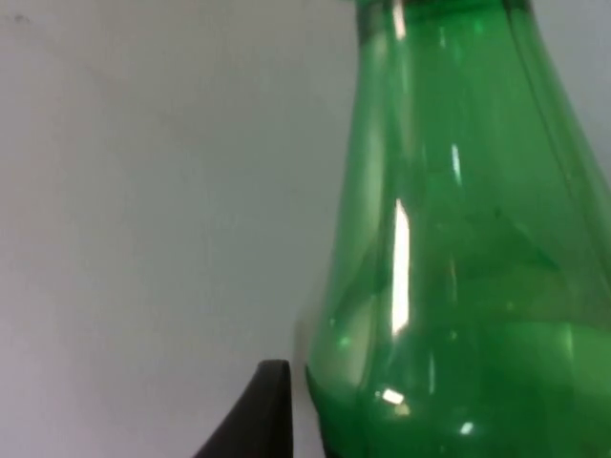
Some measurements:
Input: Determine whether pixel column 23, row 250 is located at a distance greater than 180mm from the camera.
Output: No.
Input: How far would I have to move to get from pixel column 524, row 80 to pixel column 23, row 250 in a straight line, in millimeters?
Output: ~108mm.
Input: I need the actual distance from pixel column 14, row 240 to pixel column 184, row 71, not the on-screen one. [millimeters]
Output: ~49mm.
